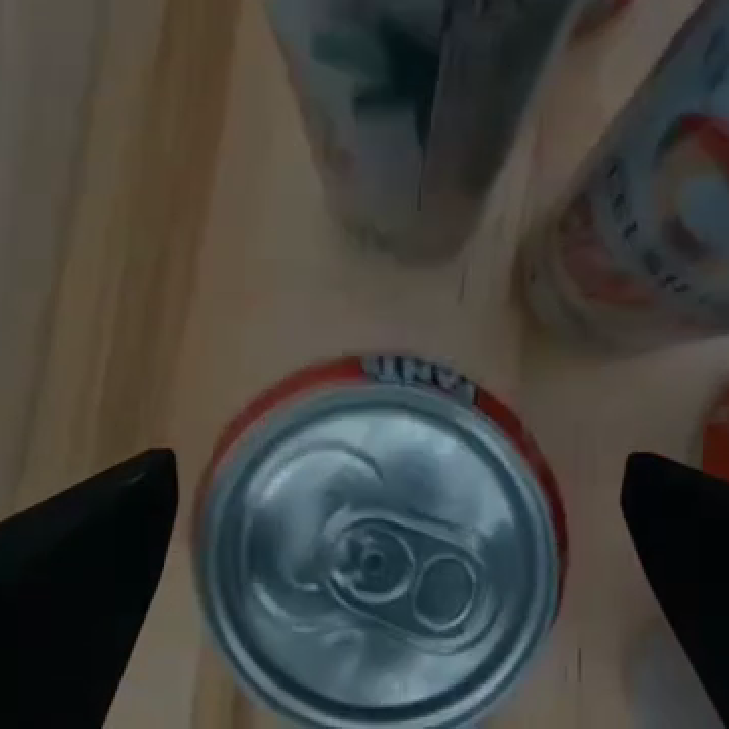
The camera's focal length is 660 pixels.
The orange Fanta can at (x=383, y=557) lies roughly 1.6 centimeters from the fingertips.
